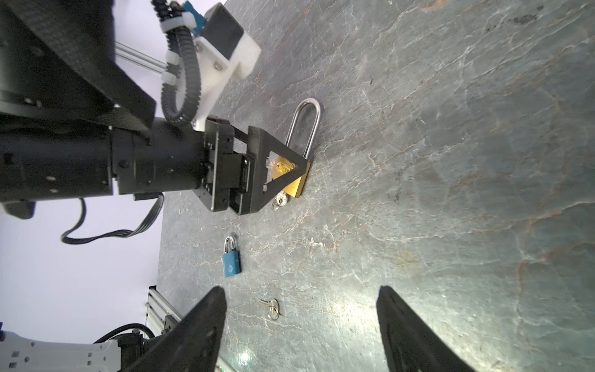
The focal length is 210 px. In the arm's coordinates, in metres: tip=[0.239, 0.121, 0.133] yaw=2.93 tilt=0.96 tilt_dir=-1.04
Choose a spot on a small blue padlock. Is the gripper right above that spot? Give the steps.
Small blue padlock: at (232, 254)
Going straight down, the gripper lands at: (395, 259)
Offset right in the image ~ -0.256 m
Offset up in the image ~ -0.019 m (measured in the arm's xy plane; from this camera angle, the point appears above the landing spot)
Image right, in the arm's axes = (cos(yaw), sin(yaw)) = (cos(2.93), sin(2.93)) = (-0.978, 0.210)
Image up, in the arm's axes = (-sin(yaw), cos(yaw)) = (-0.210, -0.978)
Move = offset right * image right + offset up * image up = -0.256 * (-0.978, 0.210) + (-0.019) * (-0.210, -0.978) = (0.254, -0.035) m
Target = tip + move = (0.239, 0.121) + (0.254, -0.035) = (0.493, 0.086) m
Length of the move = sqrt(0.254**2 + (-0.035)**2) = 0.256 m
Lined up (within 0.02 m)? 0.256 >= 0.02, so no
